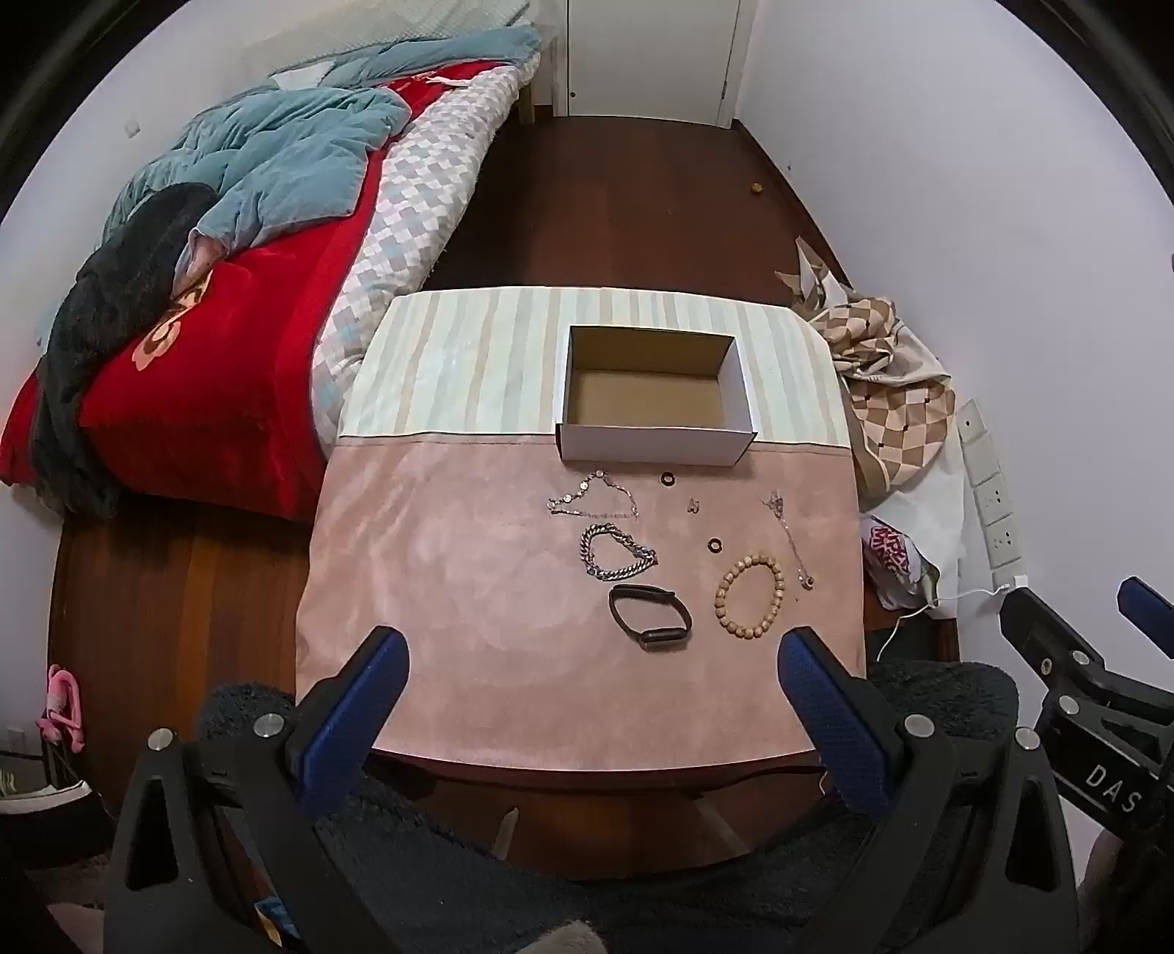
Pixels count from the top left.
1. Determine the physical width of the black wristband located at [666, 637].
6.9 cm
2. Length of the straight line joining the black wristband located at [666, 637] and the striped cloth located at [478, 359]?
35.3 cm
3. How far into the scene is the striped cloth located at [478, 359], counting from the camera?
48.0 cm
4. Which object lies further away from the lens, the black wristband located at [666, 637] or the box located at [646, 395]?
the box
